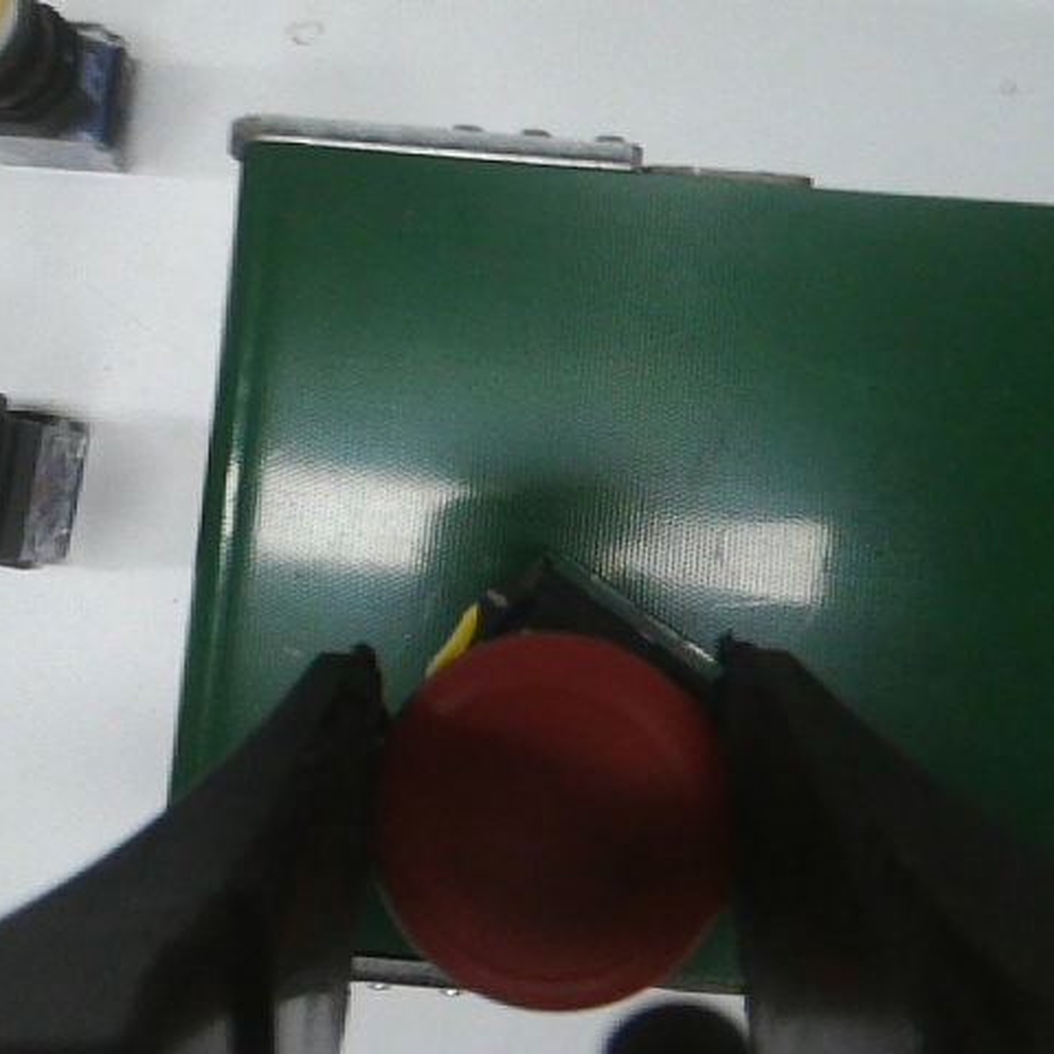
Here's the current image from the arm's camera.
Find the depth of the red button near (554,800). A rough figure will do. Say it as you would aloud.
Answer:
Eleven centimetres
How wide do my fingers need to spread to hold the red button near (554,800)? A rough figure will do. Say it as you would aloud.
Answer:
Four centimetres
